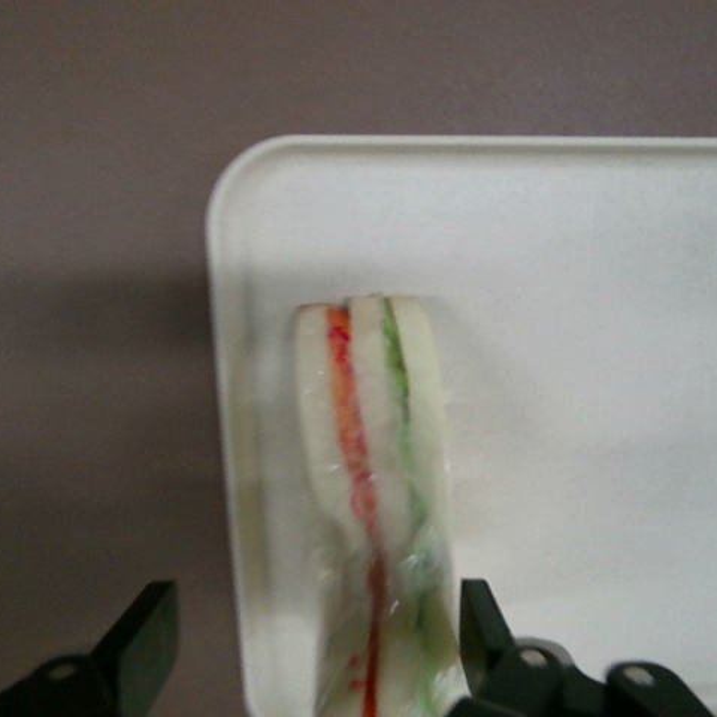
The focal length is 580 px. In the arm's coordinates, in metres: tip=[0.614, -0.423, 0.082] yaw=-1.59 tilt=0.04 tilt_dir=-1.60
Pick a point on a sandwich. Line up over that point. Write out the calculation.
Sandwich: pixel (374, 507)
Going straight down, the gripper lands at: (356, 551)
Offset right in the image ~ 0.005 m
Offset up in the image ~ 0.011 m
Image right, in the arm's axes = (cos(yaw), sin(yaw)) = (cos(-1.59), sin(-1.59)) = (-0.019, -1.000)
Image up, in the arm's axes = (-sin(yaw), cos(yaw)) = (1.000, -0.019)
Move = offset right * image right + offset up * image up = 0.005 * (-0.019, -1.000) + 0.011 * (1.000, -0.019) = (0.011, -0.005) m
Target = tip + move = (0.614, -0.423) + (0.011, -0.005) = (0.625, -0.428) m
Length of the move = sqrt(0.011**2 + (-0.005)**2) = 0.012 m
Lined up before the move (within 0.02 m)? 0.012 < 0.02, so yes
